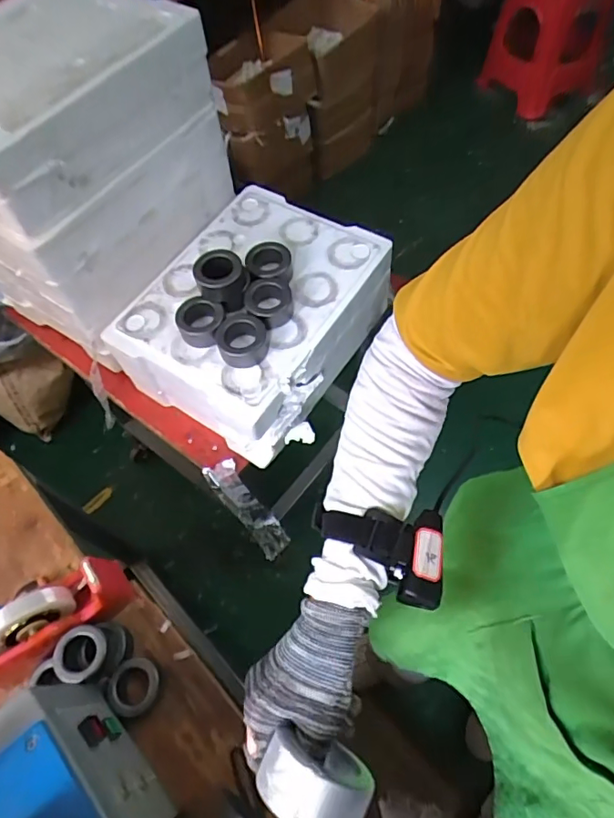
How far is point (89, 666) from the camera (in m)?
0.667
